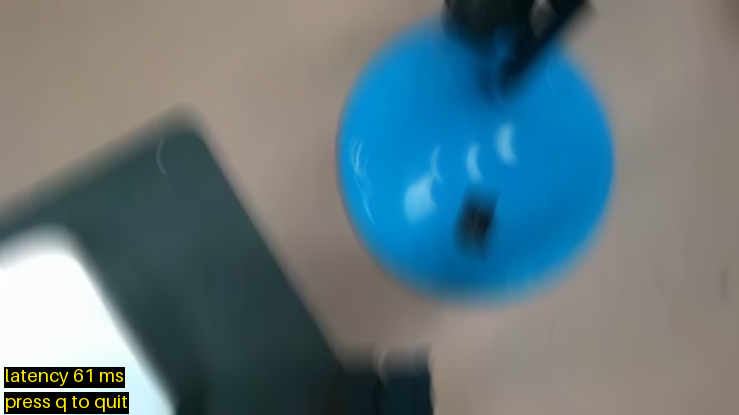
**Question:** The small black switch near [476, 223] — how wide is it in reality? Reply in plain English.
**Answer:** To fit around the small black switch near [476, 223], the fingers should spread 1.4 centimeters.

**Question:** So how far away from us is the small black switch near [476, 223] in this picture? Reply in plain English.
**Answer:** From the lens, the small black switch near [476, 223] is about 21.5 centimeters away.

